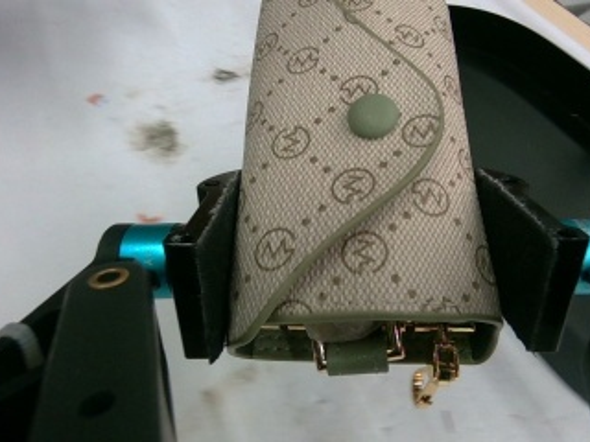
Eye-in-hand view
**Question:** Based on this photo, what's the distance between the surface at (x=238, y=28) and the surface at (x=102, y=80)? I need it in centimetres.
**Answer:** approximately 10.3 centimetres

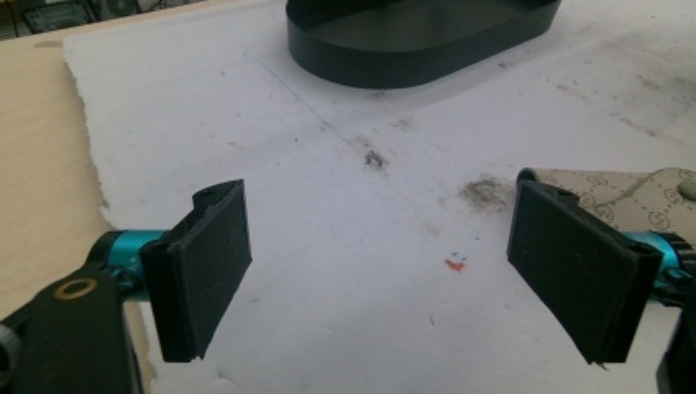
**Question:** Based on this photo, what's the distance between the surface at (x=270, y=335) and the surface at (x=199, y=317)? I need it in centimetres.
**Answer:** approximately 7.4 centimetres

